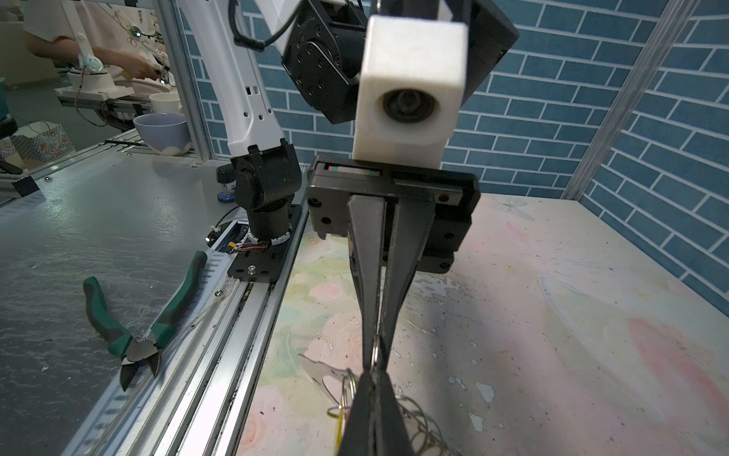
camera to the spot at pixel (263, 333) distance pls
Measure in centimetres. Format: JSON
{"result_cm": 31.5}
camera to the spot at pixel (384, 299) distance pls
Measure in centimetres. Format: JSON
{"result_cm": 11.5}
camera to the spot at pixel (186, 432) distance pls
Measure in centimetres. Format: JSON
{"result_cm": 23.5}
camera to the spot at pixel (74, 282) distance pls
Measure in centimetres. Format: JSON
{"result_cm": 33.9}
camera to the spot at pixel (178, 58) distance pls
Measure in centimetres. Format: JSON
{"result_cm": 55.2}
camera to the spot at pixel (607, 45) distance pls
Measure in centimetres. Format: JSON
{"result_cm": 56.4}
